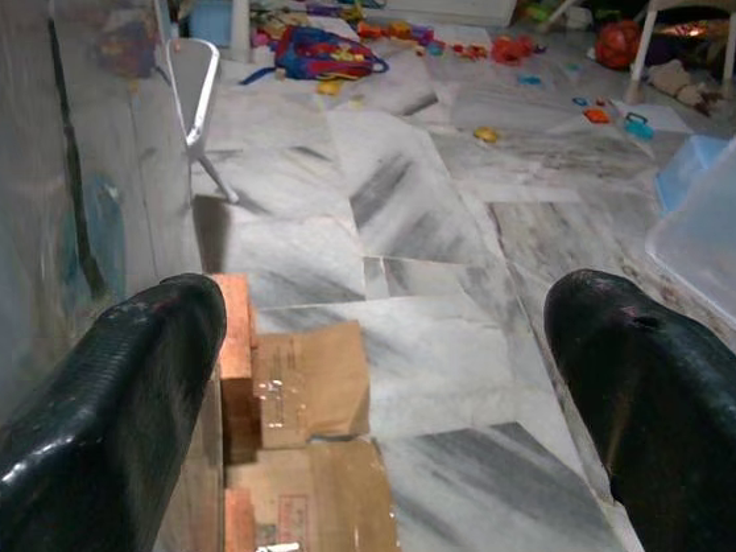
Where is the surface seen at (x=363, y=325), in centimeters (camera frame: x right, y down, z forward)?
(-1.0, 10.1, 109.7)

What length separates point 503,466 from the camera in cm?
93.8

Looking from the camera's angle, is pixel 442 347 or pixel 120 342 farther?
pixel 442 347

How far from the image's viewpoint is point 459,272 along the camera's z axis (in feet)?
4.098

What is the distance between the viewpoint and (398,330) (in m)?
1.103

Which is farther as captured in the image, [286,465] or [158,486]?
[286,465]

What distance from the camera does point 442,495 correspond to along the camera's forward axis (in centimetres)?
88.9

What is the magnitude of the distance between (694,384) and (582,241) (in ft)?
4.726

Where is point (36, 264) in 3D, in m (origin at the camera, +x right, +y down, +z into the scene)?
(-0.081, -0.003, 0.128)

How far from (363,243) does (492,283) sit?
311mm

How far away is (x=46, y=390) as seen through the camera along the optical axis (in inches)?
2.43

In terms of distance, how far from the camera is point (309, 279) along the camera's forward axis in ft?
3.801

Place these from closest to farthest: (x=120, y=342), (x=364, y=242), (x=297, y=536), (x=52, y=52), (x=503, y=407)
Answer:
(x=120, y=342) → (x=52, y=52) → (x=297, y=536) → (x=503, y=407) → (x=364, y=242)

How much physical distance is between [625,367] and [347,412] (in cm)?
90.0

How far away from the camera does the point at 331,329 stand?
3.455 ft

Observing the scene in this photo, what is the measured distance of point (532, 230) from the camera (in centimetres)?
139.9

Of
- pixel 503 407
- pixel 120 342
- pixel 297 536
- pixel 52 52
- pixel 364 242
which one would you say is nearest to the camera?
pixel 120 342

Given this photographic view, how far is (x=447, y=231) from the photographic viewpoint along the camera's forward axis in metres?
1.339

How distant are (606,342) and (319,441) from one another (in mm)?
880

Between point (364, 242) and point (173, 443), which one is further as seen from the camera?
point (364, 242)

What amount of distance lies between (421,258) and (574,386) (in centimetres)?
117.1

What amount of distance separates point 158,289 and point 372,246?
1.178m

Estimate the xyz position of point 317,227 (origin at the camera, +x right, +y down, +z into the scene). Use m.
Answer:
(-0.121, -0.114, 1.275)
